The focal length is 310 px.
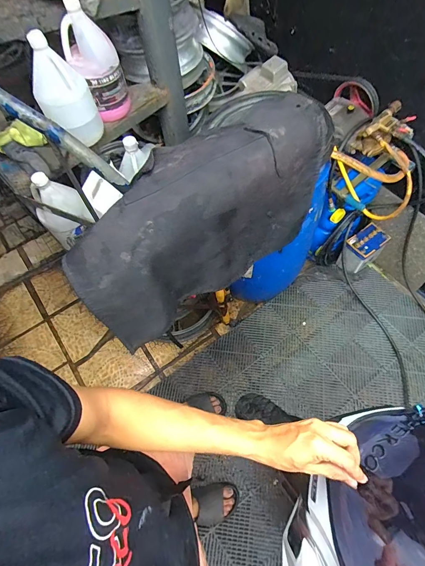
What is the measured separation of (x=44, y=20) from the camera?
926mm

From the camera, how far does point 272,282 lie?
4.525 ft

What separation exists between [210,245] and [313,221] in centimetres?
63.7

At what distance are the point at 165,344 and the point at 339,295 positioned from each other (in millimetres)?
898

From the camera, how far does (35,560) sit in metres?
0.18

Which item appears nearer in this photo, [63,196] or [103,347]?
[63,196]

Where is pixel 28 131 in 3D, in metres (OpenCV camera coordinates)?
(-0.518, -0.422, 0.936)

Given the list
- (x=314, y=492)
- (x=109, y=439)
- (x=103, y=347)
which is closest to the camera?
(x=109, y=439)

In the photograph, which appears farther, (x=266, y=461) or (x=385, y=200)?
(x=385, y=200)

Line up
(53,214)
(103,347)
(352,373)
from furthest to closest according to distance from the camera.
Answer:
(103,347) → (352,373) → (53,214)

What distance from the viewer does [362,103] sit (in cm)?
114.3

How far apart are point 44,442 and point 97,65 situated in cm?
108.5

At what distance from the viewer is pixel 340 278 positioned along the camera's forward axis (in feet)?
5.17

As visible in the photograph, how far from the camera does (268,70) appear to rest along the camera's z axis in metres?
1.27

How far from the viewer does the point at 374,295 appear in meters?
1.54

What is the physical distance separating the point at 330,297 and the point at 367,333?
245 mm

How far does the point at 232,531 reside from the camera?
3.560 ft

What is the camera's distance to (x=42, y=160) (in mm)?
990

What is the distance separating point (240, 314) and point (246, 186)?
1046 millimetres

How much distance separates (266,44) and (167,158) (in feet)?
3.88

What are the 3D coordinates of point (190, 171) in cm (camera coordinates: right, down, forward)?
(-3.6, -18.5, 54.1)

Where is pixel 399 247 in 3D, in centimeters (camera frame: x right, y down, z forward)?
(91.0, -16.6, 148.1)

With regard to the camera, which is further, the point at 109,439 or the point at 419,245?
the point at 419,245
